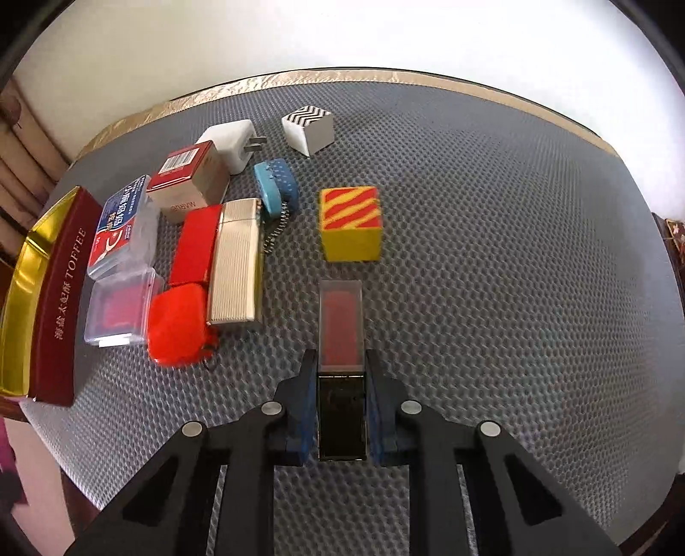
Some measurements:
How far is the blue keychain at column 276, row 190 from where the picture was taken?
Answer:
Somewhere near 5.6 inches.
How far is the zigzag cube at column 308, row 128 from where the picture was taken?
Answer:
Somewhere near 6.6 inches.
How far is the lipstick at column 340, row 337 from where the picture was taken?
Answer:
Somewhere near 4.3 inches.
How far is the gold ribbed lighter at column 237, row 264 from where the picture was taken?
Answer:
Somewhere near 5.3 inches.
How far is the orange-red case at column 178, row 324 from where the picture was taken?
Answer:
Somewhere near 4.9 inches.
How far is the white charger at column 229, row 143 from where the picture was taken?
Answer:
Somewhere near 6.6 inches.
